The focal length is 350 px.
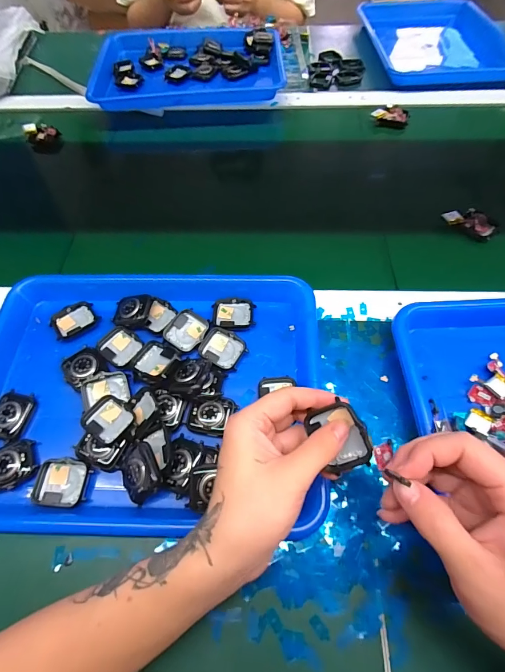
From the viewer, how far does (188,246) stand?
170.0 centimetres

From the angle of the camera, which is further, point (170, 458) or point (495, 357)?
point (495, 357)

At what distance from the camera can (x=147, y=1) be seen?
797 millimetres

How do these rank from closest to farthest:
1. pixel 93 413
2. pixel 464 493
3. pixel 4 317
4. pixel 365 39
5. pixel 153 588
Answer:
pixel 153 588 → pixel 464 493 → pixel 93 413 → pixel 4 317 → pixel 365 39

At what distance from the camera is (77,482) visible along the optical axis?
0.306 metres

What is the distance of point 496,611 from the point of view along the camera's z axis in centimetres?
17.8

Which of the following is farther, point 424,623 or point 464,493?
point 424,623

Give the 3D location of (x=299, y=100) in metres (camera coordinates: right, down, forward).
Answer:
(0.082, -0.408, 0.607)

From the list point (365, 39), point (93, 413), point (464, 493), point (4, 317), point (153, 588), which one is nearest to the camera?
point (153, 588)

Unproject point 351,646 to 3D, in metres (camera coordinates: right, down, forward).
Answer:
(0.072, 0.226, 0.256)

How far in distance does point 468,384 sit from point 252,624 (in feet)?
0.913

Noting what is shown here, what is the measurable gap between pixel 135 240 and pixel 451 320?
1.655 meters

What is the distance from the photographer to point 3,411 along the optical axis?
338 millimetres

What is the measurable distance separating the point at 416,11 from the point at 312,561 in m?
1.062

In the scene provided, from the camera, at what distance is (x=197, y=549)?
20.7cm

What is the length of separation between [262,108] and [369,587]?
676 mm

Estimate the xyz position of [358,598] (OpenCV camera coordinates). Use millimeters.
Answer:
(82, 203, 271)

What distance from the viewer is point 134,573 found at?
212 mm

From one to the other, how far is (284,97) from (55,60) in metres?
0.556

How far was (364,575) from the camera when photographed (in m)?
0.278

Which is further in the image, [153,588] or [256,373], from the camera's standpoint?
[256,373]

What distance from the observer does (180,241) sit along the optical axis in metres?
1.701

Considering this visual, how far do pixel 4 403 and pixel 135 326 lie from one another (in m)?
0.143
